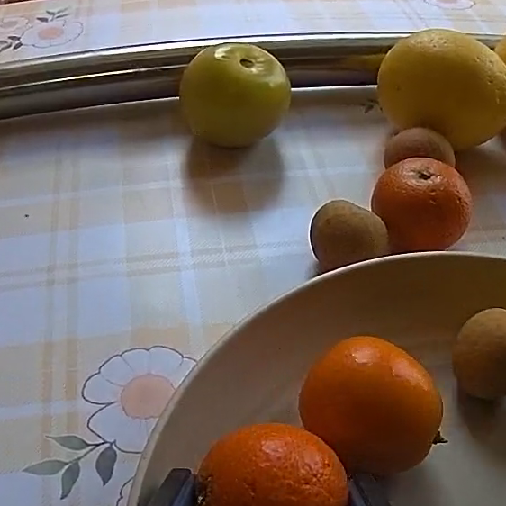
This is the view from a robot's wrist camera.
Q: Which of the green apple or the orange at (366, 394) could be slid left, as the camera sees it, without getting any closer to the other?
Options: the orange | the green apple
A: the green apple
Q: After rotating the image a quarter turn to the right, would the green apple sit above or below the orange at (366, 394)?
Options: above | below
A: above
Q: Would the orange at (366, 394) lead if the green apple and the orange at (366, 394) got reeled in toward the camera together?
Options: no | yes
A: yes
Q: Cropping slivers off the image's upper edge, which object is lost sooner, the green apple or the orange at (366, 394)?
Options: the green apple | the orange
A: the green apple
Q: If the arm drove the camera straight at either of the orange at (366, 394) or the green apple at the same speed, which would leave more time to stop before impact?
Options: the green apple | the orange
A: the green apple
Q: If a printer prints this photo starting from its top edge, which of the green apple or the orange at (366, 394) gets printed first?
Options: the orange | the green apple
A: the green apple
